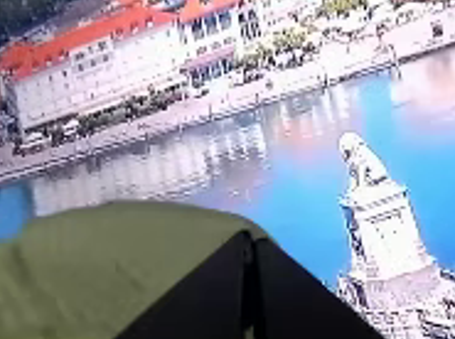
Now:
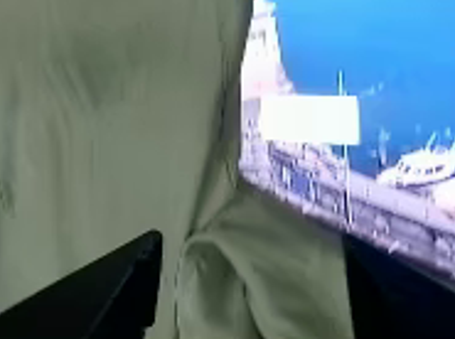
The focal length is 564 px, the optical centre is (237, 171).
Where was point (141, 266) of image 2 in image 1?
on the gripper
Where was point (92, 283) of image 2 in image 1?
on the gripper
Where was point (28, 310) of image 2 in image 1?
on the gripper
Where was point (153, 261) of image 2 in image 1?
on the gripper
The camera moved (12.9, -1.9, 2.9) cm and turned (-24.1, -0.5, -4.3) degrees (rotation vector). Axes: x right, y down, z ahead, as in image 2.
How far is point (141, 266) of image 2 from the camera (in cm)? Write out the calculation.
In image 1: it moves with the camera, so can't triangulate
Depth by eye ≈ 17.0 cm
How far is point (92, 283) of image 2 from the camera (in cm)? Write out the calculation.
In image 1: it moves with the camera, so can't triangulate
Depth by eye ≈ 14.5 cm
